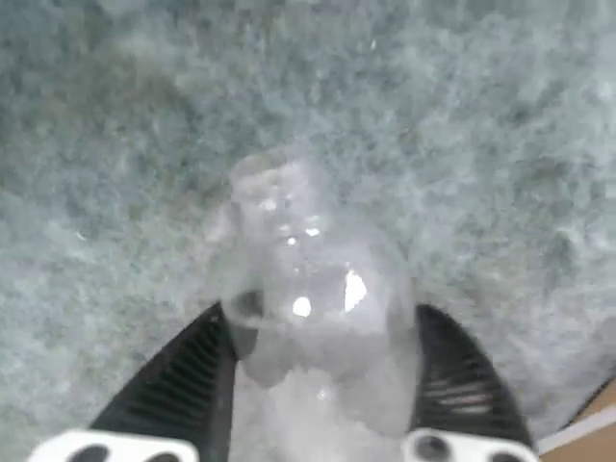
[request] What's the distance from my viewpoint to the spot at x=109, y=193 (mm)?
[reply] About 106 millimeters.
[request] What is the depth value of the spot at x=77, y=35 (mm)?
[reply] About 92 millimeters.
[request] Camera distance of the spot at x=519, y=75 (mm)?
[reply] About 98 millimeters.
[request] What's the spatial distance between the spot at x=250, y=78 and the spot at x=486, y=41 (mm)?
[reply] About 52 millimeters.
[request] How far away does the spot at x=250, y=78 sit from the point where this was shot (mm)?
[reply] About 97 millimeters.
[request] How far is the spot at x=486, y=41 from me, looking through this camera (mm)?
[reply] About 95 millimeters.
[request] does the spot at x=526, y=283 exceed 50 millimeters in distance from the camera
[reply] Yes.
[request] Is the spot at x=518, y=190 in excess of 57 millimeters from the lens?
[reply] Yes.
